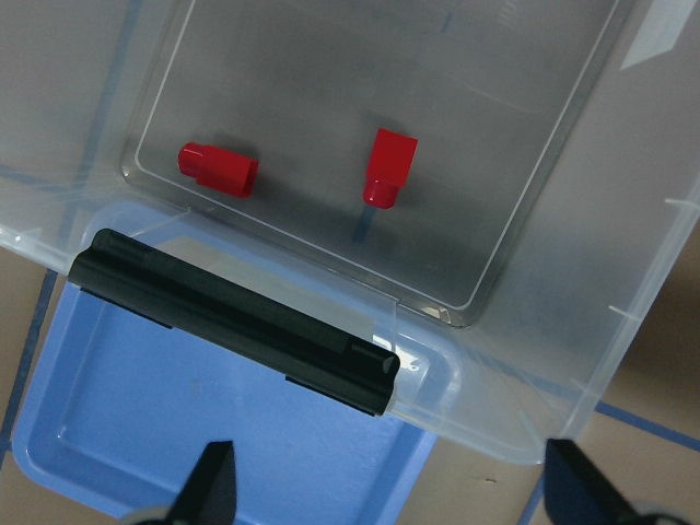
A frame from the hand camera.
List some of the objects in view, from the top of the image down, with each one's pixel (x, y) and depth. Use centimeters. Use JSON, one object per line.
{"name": "red plastic block", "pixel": [393, 153], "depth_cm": 38.2}
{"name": "red plastic block", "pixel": [218, 168], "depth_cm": 39.3}
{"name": "clear plastic bin", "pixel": [493, 197], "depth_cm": 42.3}
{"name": "blue plastic tray", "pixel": [119, 407], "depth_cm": 46.0}

